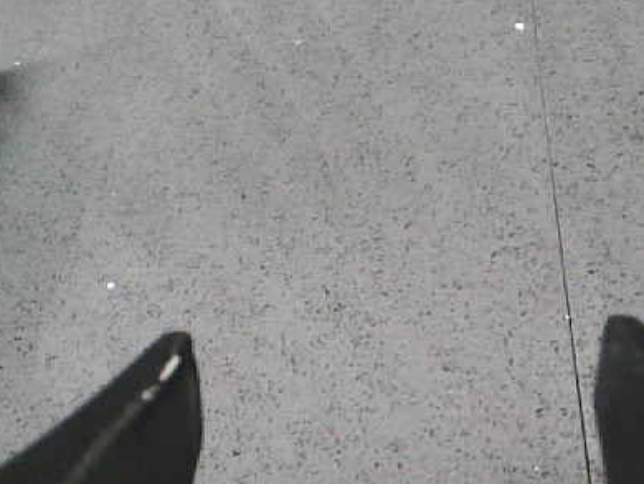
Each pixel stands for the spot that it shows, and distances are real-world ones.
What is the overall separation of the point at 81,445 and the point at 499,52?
15.83 inches

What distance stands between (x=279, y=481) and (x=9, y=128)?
366mm

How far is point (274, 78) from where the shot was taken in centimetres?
51.7

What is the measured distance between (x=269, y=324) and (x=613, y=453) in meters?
0.320

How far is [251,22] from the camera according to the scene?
0.558 m

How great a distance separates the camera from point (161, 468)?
9.9cm

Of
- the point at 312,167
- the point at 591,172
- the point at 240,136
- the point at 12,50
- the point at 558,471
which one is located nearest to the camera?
the point at 558,471

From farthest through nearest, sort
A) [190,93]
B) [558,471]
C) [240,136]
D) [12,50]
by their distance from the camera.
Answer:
1. [12,50]
2. [190,93]
3. [240,136]
4. [558,471]

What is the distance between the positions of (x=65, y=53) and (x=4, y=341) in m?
0.242

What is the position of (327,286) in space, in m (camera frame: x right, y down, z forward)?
(0.003, 0.022, 0.416)

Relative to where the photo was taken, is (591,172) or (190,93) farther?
(190,93)

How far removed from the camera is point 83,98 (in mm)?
591

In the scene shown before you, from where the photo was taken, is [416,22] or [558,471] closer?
[558,471]

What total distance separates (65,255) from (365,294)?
20.7 centimetres

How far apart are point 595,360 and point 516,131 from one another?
0.433 feet

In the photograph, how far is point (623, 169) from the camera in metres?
0.377

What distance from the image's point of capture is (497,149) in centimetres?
41.4

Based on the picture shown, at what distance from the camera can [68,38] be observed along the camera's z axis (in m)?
0.642

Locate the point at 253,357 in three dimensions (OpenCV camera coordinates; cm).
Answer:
(-3.3, 5.6, 41.4)

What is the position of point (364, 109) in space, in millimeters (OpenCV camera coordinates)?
(24, -77, 469)

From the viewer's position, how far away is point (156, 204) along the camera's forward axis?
501mm

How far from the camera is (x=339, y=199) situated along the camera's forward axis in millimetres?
443

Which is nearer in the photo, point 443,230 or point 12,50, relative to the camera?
point 443,230
